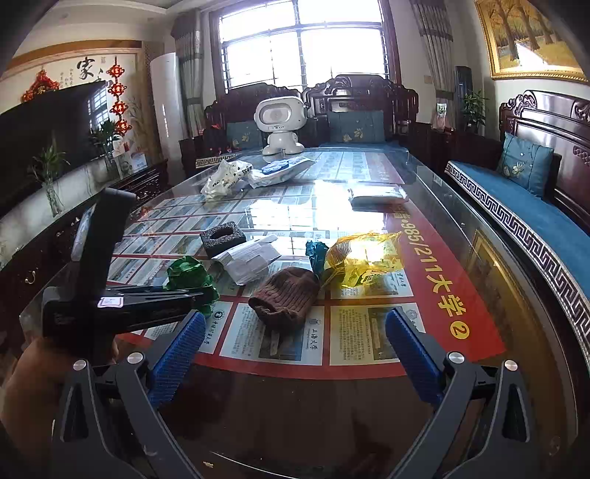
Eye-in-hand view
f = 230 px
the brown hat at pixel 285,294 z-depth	24.4cm
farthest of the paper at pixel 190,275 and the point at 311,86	The point at 311,86
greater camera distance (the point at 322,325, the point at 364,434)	The point at 322,325
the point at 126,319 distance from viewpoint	11.1cm
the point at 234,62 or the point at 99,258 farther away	The point at 234,62
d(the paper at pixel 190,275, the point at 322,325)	14.7cm
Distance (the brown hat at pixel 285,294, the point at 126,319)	16.6cm
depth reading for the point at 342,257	23.3cm
